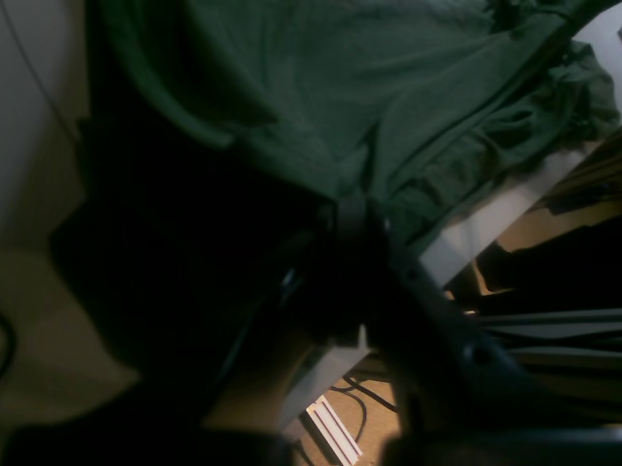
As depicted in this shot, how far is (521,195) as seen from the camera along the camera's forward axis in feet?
1.145

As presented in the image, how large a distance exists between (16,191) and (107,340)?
0.083 m

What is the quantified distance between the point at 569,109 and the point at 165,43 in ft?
1.287

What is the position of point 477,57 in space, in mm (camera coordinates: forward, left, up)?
(348, -172, 182)

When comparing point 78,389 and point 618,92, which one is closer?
point 78,389

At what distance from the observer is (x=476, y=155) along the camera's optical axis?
29.9cm

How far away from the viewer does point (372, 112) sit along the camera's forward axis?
0.933ft

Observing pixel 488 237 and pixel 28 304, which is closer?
pixel 28 304

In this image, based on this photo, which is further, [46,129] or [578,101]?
[578,101]

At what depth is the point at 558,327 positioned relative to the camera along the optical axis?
272mm

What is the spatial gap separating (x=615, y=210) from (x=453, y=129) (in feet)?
2.795

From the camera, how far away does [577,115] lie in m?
0.395

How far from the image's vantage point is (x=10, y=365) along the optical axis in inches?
6.57

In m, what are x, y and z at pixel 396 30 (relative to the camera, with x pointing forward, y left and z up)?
(0.317, -0.079, 0.186)

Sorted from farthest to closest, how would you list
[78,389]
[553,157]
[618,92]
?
[618,92] > [553,157] > [78,389]

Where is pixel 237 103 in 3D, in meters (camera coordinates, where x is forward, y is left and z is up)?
(0.228, 0.045, 0.081)

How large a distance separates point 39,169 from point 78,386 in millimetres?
107

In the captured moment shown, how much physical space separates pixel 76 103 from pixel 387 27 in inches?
9.98

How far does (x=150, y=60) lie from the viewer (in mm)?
220

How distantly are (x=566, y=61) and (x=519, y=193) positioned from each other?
0.830 feet

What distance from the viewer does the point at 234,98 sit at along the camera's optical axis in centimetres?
22.7

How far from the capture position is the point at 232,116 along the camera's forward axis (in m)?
0.228

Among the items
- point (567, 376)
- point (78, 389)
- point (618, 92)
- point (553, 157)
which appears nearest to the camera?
point (78, 389)
